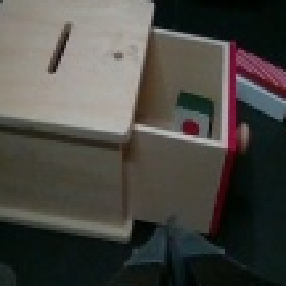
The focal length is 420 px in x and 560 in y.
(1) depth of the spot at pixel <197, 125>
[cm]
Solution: 47.9 cm.
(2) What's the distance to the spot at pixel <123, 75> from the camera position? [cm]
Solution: 40.0 cm.
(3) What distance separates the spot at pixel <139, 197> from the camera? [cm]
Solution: 42.0 cm.
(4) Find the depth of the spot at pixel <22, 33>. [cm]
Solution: 43.2 cm.
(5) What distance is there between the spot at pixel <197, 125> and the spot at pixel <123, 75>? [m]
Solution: 0.118 m.
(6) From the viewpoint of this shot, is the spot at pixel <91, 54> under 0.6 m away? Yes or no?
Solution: Yes.
